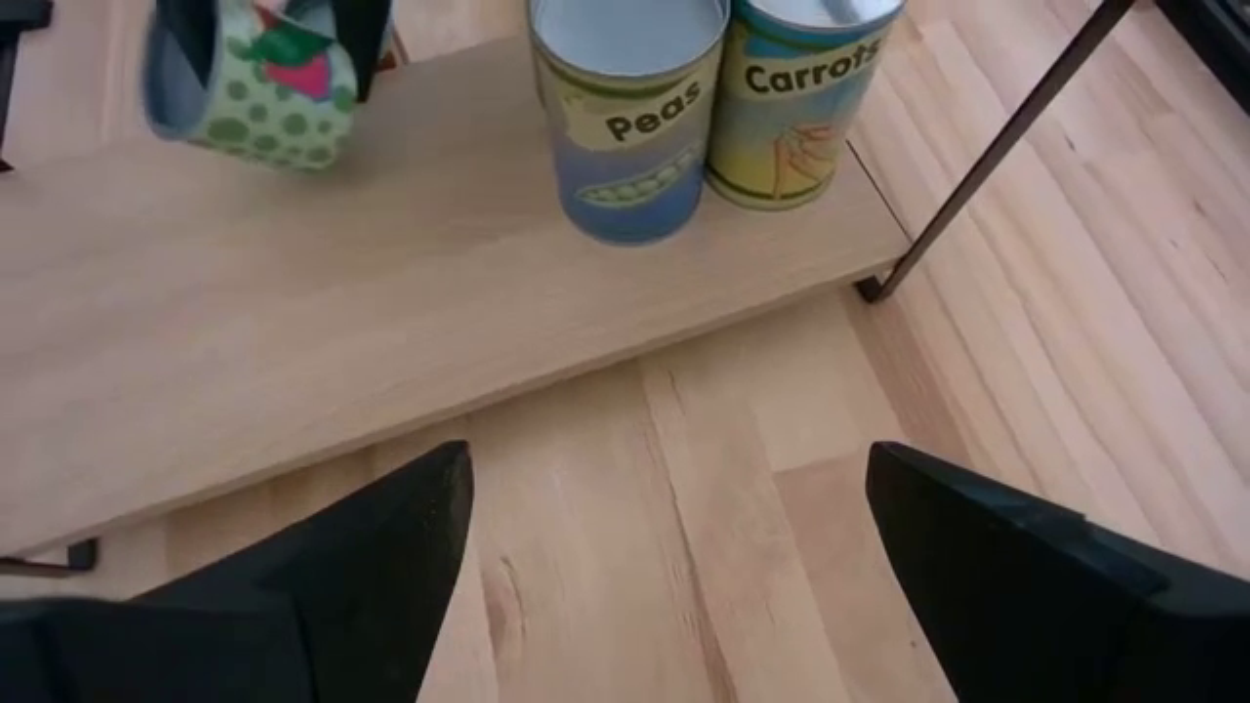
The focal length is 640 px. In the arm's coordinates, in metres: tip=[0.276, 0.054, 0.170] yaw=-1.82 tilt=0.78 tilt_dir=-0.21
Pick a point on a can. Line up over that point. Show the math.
Can: at (256, 88)
Going straight down, the gripper lands at: (661, 568)
Offset right in the picture ≈ -0.154 m
Offset up in the picture ≈ 0.162 m
Picture right, in the arm's axes = (cos(yaw), sin(yaw)) = (cos(-1.82), sin(-1.82)) = (-0.247, -0.969)
Picture up, in the arm's axes = (-sin(yaw), cos(yaw)) = (0.969, -0.247)
Move = offset right × picture right + offset up × picture up = -0.154 × (-0.247, -0.969) + 0.162 × (0.969, -0.247) = (0.195, 0.109) m
New position = tip + move = (0.276, 0.054) + (0.195, 0.109) = (0.471, 0.163) m
Distance to move = √(0.195² + 0.109²) = 0.223 m
Lined up already (within 0.02 m)? 0.223 ≥ 0.02, so no
